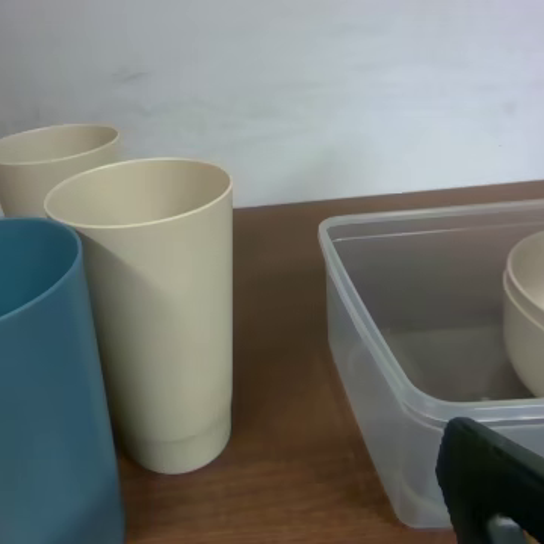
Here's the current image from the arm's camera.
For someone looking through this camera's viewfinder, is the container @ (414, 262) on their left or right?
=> right
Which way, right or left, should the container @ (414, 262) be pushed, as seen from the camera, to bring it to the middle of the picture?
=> left
